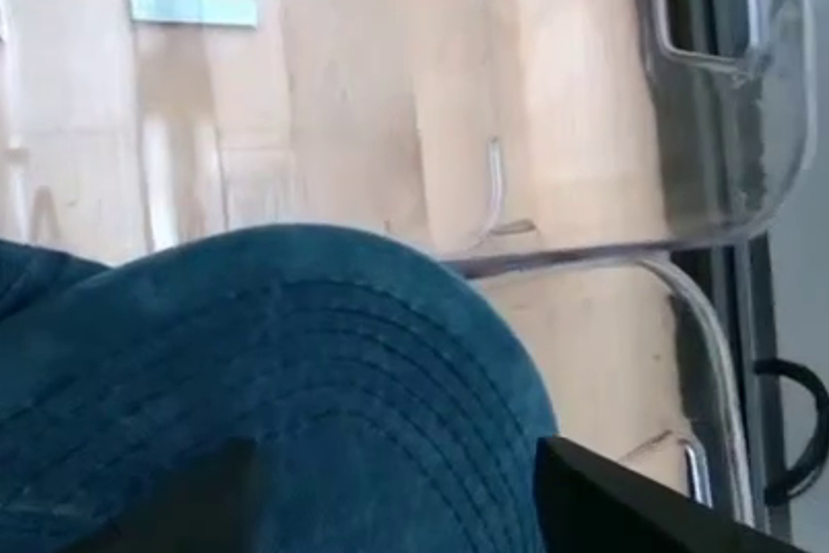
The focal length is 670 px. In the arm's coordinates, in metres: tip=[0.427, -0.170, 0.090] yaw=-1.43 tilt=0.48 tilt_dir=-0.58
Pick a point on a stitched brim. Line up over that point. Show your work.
Stitched brim: pixel (343, 368)
Where the gripper would land: (391, 463)
Gap right in the picture ~ -0.008 m
Gap up in the picture ~ 0.015 m
Picture right, in the arm's axes = (cos(yaw), sin(yaw)) = (cos(-1.43), sin(-1.43)) = (0.140, -0.990)
Picture up, in the arm's axes = (-sin(yaw), cos(yaw)) = (0.990, 0.140)
Move = gap right * picture right + gap up * picture up = -0.008 * (0.140, -0.990) + 0.015 * (0.990, 0.140) = (0.014, 0.010) m
Goal = tip + move = (0.427, -0.170) + (0.014, 0.010) = (0.441, -0.160) m
Distance to move = sqrt(0.014**2 + 0.010**2) = 0.017 m
Lined up before the move (within 0.02 m)? 0.017 < 0.02, so yes
